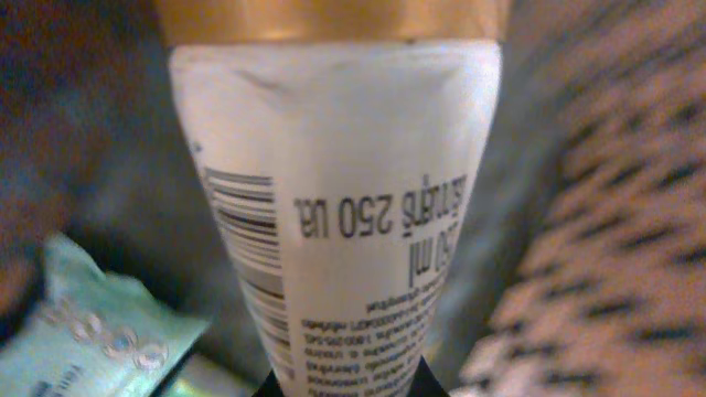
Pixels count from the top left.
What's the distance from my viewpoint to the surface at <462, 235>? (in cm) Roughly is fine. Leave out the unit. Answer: 22
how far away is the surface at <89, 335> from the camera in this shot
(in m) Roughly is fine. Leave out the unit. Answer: 0.16
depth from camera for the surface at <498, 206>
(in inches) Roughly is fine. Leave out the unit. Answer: 9
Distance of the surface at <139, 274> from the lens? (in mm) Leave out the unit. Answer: 192
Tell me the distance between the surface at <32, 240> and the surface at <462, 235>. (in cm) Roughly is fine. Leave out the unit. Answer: 22
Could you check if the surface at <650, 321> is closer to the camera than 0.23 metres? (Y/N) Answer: Y.
